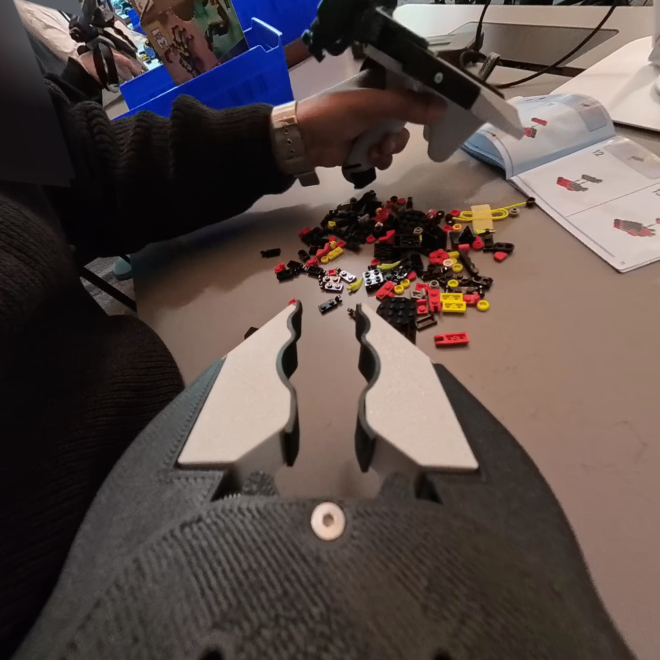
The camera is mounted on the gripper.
| Euclidean distance the point at [391, 5] to the point at [523, 271] (mm) | 603 |
| further back: the point at [523, 271] or the point at [391, 5] | point at [391, 5] |
| farther target (the point at [593, 365], the point at [374, 201]) | point at [374, 201] |
| camera range to the point at [527, 174] (mm) | 263 |
| the point at [620, 46] camera range (mm) | 335 |
| depth reading for the point at [350, 485] (mm) | 172 |
